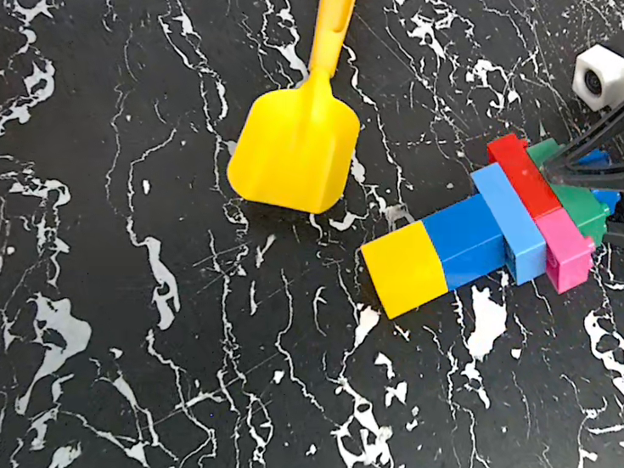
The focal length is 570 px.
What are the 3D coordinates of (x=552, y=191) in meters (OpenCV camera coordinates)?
(0.139, -0.023, 0.308)

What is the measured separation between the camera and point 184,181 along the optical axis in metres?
0.382

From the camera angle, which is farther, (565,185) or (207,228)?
(207,228)

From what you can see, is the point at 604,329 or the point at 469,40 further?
the point at 469,40

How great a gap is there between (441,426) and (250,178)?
173 millimetres

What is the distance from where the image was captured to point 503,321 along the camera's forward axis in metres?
0.337

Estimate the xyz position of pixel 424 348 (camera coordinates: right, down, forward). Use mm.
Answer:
(68, 65, 336)

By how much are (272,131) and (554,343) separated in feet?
0.697

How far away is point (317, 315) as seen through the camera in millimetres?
348

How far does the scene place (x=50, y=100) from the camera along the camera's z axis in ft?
1.326

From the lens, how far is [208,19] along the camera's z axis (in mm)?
422

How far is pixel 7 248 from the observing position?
1.222 ft

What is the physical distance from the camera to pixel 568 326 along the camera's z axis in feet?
1.091

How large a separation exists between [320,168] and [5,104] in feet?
0.625

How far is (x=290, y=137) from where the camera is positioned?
0.362 meters

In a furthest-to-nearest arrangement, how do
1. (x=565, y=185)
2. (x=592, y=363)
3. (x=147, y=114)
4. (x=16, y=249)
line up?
(x=147, y=114) > (x=16, y=249) > (x=592, y=363) > (x=565, y=185)

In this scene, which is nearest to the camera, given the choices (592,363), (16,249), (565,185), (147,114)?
(565,185)

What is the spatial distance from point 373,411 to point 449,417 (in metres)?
0.044

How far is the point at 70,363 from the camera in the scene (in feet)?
1.143

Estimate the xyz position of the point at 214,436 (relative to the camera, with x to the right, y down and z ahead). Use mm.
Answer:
(-47, 101, 330)

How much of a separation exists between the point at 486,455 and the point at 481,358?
52mm

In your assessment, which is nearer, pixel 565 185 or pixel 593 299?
pixel 565 185

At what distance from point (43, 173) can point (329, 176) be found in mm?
164
